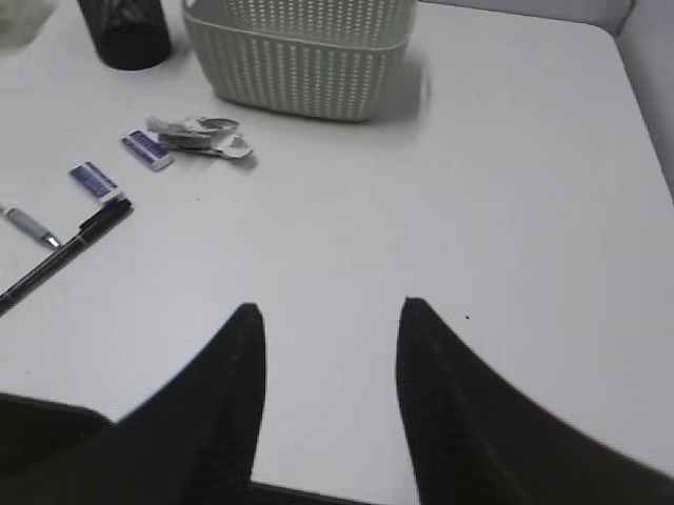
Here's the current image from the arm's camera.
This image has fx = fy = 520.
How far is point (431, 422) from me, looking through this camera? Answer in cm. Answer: 9 cm
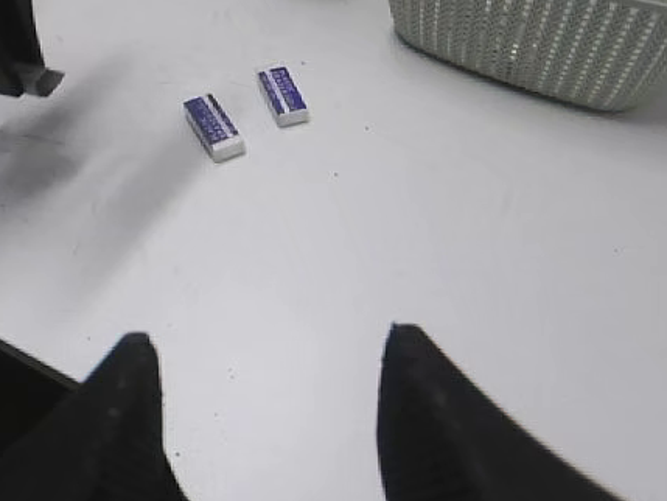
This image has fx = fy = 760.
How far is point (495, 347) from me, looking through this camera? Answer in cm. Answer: 39 cm
